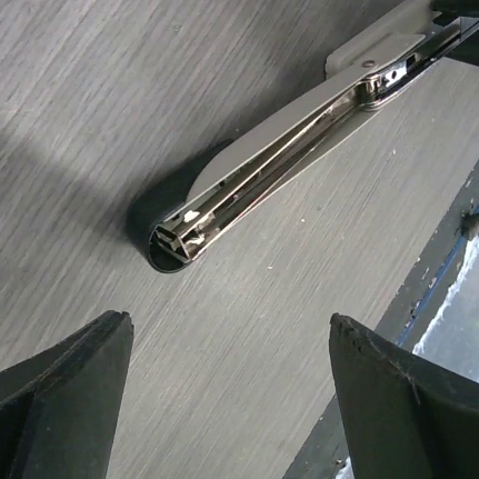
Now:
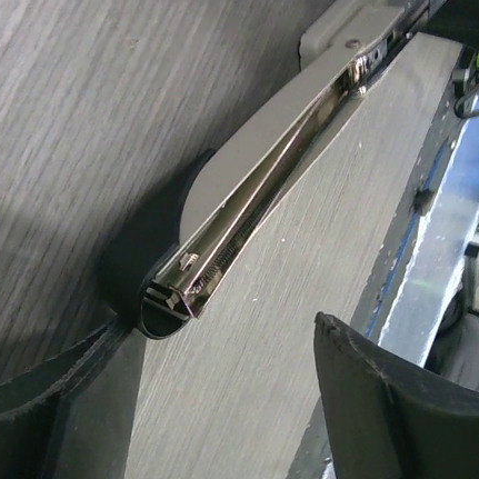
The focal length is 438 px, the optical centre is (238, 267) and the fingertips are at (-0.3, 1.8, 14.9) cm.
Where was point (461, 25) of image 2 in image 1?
out of view
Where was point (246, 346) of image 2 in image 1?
[257, 309]
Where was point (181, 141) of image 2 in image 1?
[210, 110]
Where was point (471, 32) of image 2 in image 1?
out of view
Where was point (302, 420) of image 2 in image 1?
[315, 408]
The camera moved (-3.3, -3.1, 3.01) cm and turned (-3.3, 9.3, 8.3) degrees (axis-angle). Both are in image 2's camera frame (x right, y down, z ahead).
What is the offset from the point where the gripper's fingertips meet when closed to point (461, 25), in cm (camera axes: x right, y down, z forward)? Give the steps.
Match in image 1: out of view, so can't triangulate
Depth ≈ 20.7 cm
Right of the camera ≈ 10.7 cm
Down from the camera ≈ -11.7 cm
From the fingertips = (right, down, depth) - fingertips = (10.7, -11.7, 20.7) - (-0.3, 1.8, 14.9) = (11.0, -13.5, 5.8) cm
Between the fingers? no
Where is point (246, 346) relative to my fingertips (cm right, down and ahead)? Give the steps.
Match in image 1: (257, 309)
Lens distortion: small
Without the rotation = (257, 309) rotated by (3.3, -9.3, -8.3) degrees = (190, 286)
Parallax in y = 286 - 346 = -60 px
Pixels from centre = 286 - 267 = 19 px
Depth = (focal length * move down - pixels from centre * move ahead) / parallax = (438 * (-3.1) - 19 * 3.01) / (-60) = (-1357.8 - 57.19) / (-60) = -1414.99 / (-60) = 23.6 cm
Right of the camera = (x - centre x) * depth / focal length = (246 - 238) * 23.6 / 438 = 0.4 cm
Down from the camera = (y - centre y) * depth / focal length = (346 - 267) * 23.6 / 438 = 4.3 cm
From the fingertips = (right, down, depth) - fingertips = (0.4, 4.3, 23.6) - (-0.3, 1.8, 14.9) = (0.7, 2.5, 8.7) cm
Between the fingers? no
